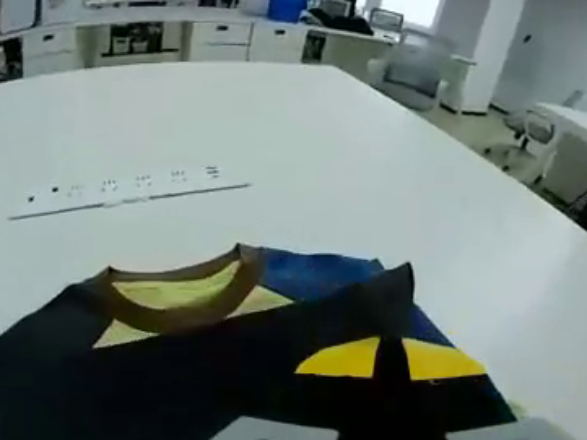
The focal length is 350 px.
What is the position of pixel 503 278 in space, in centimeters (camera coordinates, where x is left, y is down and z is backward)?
(-21.0, 6.4, -30.0)

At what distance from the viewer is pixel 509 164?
8.557ft

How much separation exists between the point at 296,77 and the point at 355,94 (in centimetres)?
16.5

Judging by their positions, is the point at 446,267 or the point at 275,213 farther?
the point at 275,213

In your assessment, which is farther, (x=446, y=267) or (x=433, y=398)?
(x=446, y=267)

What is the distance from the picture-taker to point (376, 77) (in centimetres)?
242.6

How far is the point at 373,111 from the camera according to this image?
0.677 m

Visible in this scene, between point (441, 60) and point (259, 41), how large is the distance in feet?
4.702

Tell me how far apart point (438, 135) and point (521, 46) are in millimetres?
4904

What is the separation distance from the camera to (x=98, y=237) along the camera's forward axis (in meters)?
0.284

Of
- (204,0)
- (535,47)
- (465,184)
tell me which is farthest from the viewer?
(204,0)

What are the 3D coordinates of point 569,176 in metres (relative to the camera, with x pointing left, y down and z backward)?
(-2.055, -0.313, -1.957)

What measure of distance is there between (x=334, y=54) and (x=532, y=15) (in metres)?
3.248

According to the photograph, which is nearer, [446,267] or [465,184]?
[446,267]

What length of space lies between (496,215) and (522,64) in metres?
5.055

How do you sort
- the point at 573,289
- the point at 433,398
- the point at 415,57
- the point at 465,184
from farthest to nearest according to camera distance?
the point at 415,57 → the point at 465,184 → the point at 573,289 → the point at 433,398

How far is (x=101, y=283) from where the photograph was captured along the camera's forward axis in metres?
0.234

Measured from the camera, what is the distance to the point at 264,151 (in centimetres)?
45.6

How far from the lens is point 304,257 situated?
298mm

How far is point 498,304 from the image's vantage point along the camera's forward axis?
270 millimetres

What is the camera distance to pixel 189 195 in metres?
0.356

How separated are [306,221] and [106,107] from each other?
1.424 feet

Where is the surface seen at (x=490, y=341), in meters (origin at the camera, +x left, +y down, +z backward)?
(-0.154, 0.104, -0.235)
